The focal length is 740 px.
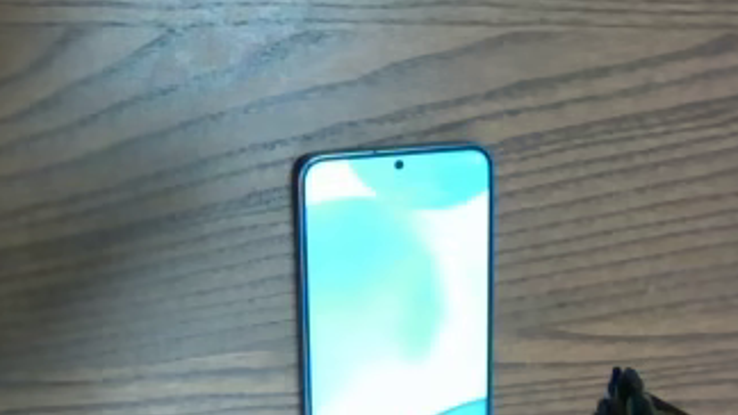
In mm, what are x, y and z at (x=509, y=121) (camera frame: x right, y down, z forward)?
(53, -33, 297)

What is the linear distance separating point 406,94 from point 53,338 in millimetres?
155

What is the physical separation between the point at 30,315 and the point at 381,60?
15.5 centimetres

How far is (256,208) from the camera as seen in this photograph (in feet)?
0.876

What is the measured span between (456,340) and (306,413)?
0.064 meters

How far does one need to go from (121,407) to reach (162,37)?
0.134 m

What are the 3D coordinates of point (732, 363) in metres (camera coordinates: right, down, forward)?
(0.159, 0.068, 0.361)

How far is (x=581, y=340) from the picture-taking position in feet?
1.082

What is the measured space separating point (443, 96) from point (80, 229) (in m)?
0.141

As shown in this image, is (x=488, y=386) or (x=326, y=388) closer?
(x=326, y=388)

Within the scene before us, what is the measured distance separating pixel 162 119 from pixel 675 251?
0.731 feet

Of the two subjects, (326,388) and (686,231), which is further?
(686,231)

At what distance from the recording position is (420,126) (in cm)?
28.4

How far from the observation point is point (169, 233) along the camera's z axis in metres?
0.257

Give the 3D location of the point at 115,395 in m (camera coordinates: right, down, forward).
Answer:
(-0.092, 0.068, 0.262)

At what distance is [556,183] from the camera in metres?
0.310

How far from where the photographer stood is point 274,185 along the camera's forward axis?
0.268 m

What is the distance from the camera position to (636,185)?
1.062ft

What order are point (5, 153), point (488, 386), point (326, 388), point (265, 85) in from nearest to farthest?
point (5, 153)
point (265, 85)
point (326, 388)
point (488, 386)

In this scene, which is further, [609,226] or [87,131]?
[609,226]

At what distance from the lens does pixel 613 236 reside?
1.066 ft

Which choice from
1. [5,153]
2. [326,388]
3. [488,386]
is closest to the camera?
[5,153]

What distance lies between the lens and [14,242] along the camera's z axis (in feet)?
0.783
